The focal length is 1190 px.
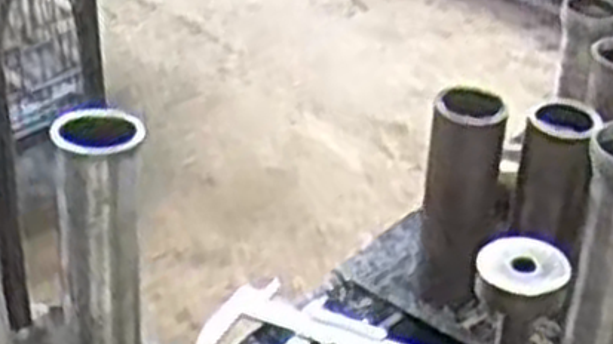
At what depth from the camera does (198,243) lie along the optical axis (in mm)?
2345

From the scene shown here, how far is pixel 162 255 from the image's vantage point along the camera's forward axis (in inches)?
89.44

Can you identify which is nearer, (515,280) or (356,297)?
(515,280)

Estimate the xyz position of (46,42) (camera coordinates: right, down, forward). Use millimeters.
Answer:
(-493, -249, 2371)

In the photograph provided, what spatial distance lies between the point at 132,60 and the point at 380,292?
202.0 centimetres

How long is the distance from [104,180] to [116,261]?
5.7cm

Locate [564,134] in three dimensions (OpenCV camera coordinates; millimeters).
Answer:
(172, -25, 783)

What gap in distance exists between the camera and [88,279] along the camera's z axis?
0.721 m

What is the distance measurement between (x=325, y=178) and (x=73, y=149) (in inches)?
69.31

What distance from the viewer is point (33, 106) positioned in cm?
236.3

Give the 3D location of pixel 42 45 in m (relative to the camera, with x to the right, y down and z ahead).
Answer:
(-0.501, -0.243, 2.370)

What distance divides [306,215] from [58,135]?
1.673 meters

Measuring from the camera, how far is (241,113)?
8.731ft

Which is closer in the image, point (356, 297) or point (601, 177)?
point (601, 177)

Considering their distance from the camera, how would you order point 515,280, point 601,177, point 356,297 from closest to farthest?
point 515,280
point 601,177
point 356,297

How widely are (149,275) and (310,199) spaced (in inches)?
14.14

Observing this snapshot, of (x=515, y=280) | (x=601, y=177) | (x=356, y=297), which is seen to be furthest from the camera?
(x=356, y=297)

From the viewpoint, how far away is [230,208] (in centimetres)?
241.7

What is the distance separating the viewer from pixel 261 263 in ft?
7.436

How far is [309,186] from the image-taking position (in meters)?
2.428

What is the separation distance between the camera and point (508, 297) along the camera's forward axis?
2.163 ft

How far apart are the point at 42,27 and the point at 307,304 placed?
1.599m
